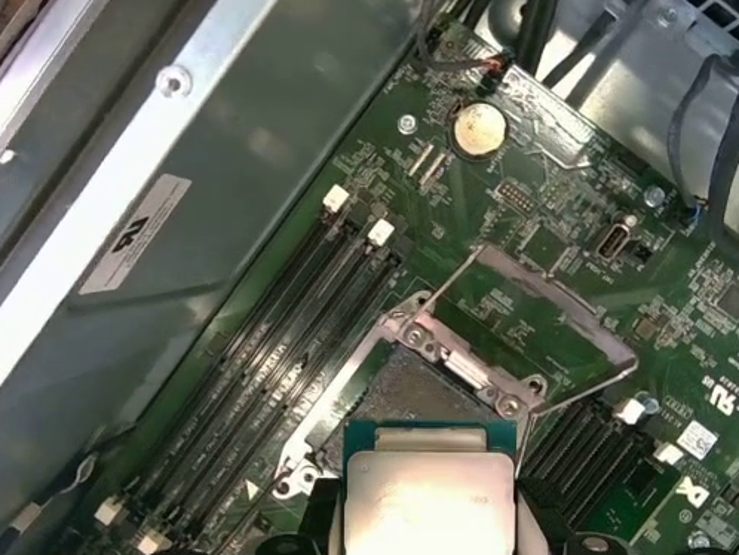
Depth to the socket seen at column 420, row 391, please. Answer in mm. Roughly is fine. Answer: 232
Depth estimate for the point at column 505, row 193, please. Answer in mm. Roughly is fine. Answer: 230
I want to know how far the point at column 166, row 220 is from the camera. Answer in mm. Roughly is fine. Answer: 133
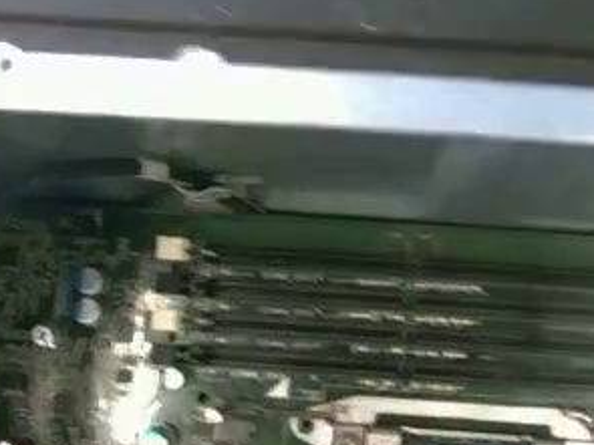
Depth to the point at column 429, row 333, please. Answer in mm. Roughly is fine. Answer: 240
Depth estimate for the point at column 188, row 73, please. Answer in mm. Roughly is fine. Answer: 98
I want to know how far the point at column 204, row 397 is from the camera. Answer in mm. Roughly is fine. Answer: 243
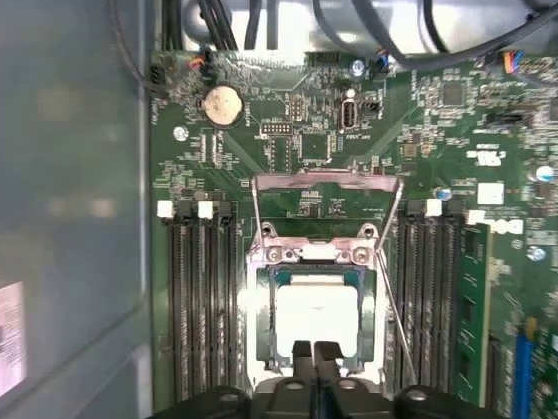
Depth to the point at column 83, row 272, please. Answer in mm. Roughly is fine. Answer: 157
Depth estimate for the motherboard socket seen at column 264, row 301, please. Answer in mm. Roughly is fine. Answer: 219
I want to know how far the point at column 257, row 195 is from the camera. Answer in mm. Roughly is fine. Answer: 207
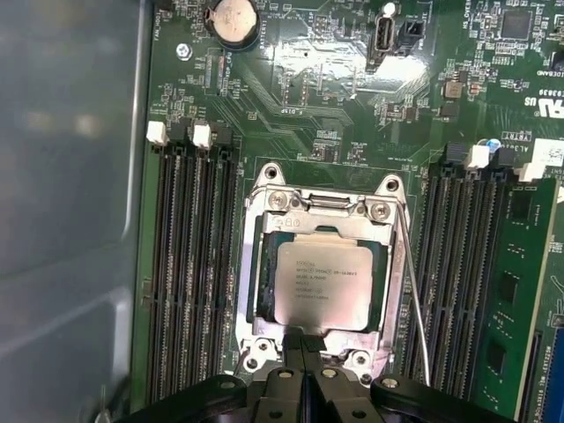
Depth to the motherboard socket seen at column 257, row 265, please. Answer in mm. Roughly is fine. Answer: 167
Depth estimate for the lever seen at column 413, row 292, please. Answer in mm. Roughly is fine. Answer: 164
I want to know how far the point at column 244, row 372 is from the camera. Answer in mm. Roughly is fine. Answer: 175
